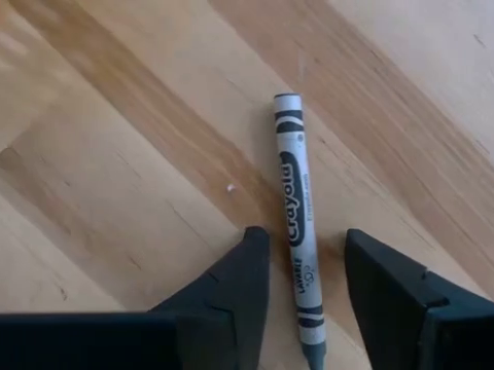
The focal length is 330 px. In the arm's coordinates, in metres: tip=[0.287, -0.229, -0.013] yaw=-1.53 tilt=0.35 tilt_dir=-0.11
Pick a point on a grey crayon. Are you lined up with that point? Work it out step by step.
Grey crayon: pixel (294, 205)
Spot straight below the gripper: (311, 242)
Offset right in the image ≈ -0.007 m
Offset up in the image ≈ 0.012 m
Image right, in the arm's axes = (cos(yaw), sin(yaw)) = (cos(-1.53), sin(-1.53)) = (0.041, -0.999)
Image up, in the arm's axes = (-sin(yaw), cos(yaw)) = (0.999, 0.041)
Move = offset right * image right + offset up * image up = -0.007 * (0.041, -0.999) + 0.012 * (0.999, 0.041) = (0.012, 0.007) m
New position = tip + move = (0.287, -0.229) + (0.012, 0.007) = (0.299, -0.222) m
Distance to move = sqrt(0.012^2 + 0.007^2) = 0.014 m
Lined up (within 0.02 m)? 0.014 < 0.02, so yes
